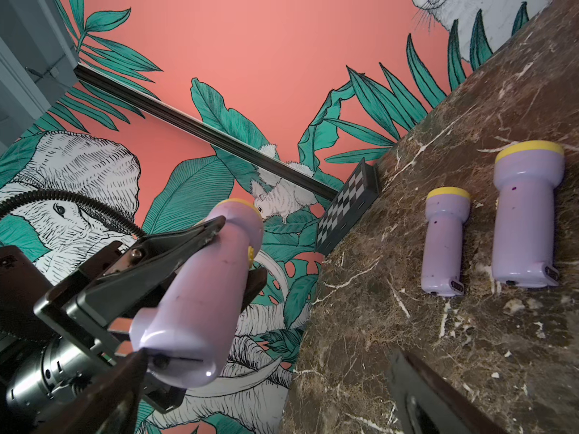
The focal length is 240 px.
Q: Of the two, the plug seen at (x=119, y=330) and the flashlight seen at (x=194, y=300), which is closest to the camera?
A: That's the flashlight.
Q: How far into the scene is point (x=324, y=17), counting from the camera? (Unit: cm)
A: 47.2 centimetres from the camera.
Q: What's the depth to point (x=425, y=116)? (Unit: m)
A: That's 0.521 metres.
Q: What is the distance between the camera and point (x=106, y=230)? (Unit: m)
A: 0.621 metres from the camera.
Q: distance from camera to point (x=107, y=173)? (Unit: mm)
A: Roughly 672 millimetres from the viewpoint.
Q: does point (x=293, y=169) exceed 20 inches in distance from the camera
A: yes
